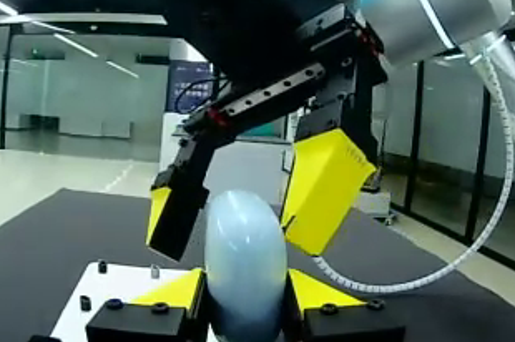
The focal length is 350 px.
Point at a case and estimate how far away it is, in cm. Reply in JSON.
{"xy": [248, 256], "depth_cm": 9.8}
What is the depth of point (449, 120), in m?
2.976
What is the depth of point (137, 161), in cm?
447.9
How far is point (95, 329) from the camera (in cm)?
6.9
